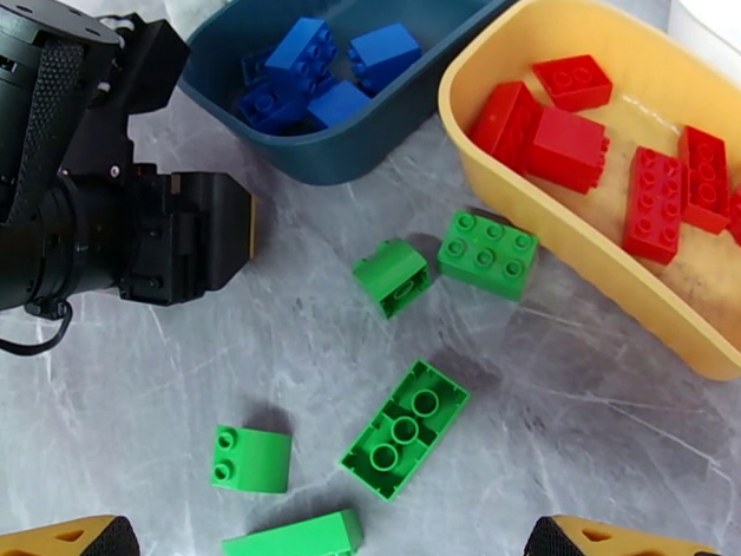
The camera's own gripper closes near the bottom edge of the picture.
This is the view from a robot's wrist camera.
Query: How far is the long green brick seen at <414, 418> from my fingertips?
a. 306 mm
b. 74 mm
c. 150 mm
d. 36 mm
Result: c
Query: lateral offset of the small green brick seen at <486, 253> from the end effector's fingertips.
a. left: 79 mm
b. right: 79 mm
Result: b
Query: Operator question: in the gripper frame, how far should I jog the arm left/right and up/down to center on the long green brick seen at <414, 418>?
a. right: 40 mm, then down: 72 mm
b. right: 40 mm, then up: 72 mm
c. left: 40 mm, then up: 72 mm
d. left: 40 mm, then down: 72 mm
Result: a
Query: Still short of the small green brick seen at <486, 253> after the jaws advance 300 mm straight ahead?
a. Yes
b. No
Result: b
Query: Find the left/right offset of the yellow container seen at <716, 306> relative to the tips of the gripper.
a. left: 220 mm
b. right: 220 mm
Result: b
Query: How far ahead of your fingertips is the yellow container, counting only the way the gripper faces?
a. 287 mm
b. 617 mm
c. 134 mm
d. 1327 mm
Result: c
